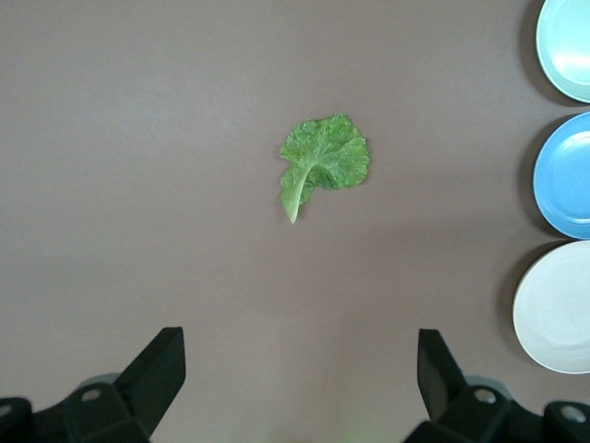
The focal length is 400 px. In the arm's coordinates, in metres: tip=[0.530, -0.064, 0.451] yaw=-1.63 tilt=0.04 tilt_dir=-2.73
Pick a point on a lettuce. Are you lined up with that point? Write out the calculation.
Lettuce: pixel (326, 150)
Spot straight below the gripper: (314, 205)
Gap right in the picture ≈ 0.020 m
Gap up in the picture ≈ 0.084 m
Picture right, in the arm's axes = (cos(yaw), sin(yaw)) = (cos(-1.63), sin(-1.63)) = (-0.059, -0.998)
Picture up, in the arm's axes = (-sin(yaw), cos(yaw)) = (0.998, -0.059)
Move = gap right × picture right + gap up × picture up = 0.020 × (-0.059, -0.998) + 0.084 × (0.998, -0.059) = (0.083, -0.025) m
Target = tip + move = (0.530, -0.064) + (0.083, -0.025) = (0.613, -0.089) m
Distance to move = √(0.083² + (-0.025)²) = 0.087 m
Lined up (within 0.02 m)? 0.087 ≥ 0.02, so no
